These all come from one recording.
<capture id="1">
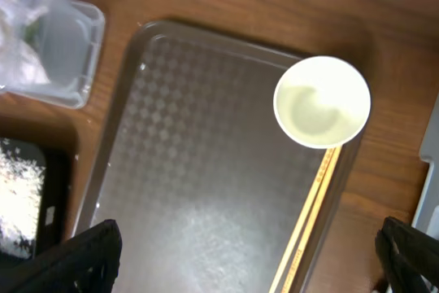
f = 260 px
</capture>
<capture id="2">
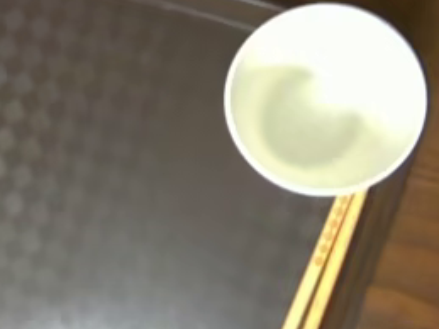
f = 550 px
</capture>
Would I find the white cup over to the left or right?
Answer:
right
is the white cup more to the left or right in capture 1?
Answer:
right
